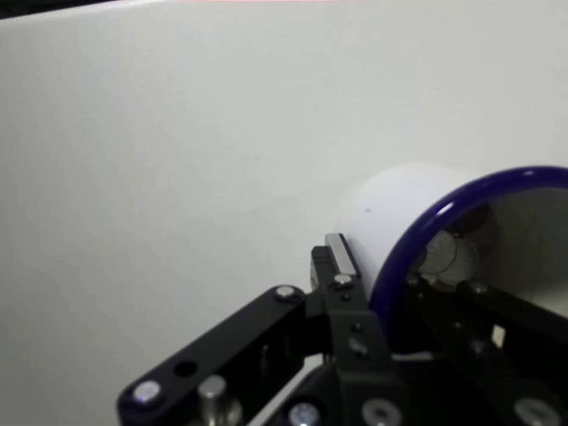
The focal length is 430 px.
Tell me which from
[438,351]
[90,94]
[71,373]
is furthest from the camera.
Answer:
[71,373]

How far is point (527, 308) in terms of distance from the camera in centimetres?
11.5

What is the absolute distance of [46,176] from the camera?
0.188 m

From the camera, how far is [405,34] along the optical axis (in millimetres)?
190

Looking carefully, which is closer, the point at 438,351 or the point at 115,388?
the point at 438,351

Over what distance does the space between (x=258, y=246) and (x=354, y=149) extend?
6.3 centimetres

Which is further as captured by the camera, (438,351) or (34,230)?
(34,230)

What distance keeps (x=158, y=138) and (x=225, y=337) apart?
115 mm

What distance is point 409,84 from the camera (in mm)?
195

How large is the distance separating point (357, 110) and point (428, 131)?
3.5cm

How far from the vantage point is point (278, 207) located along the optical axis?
7.81 inches

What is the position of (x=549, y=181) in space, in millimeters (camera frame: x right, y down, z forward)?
(77, -9, 126)

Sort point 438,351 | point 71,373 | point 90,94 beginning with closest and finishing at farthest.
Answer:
point 438,351
point 90,94
point 71,373

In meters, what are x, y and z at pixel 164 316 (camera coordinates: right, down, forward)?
(-0.057, 0.050, 0.204)

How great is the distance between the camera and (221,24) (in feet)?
0.595

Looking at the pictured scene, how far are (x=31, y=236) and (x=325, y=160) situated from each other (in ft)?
0.454

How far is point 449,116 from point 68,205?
178 millimetres

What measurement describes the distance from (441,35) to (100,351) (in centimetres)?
21.5

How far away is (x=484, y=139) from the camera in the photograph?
0.203 m

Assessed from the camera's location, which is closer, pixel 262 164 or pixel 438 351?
pixel 438 351

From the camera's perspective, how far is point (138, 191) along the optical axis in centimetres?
19.2

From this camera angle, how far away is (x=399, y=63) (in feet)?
0.632

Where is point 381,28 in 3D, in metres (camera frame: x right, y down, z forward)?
(0.042, -0.081, 0.188)
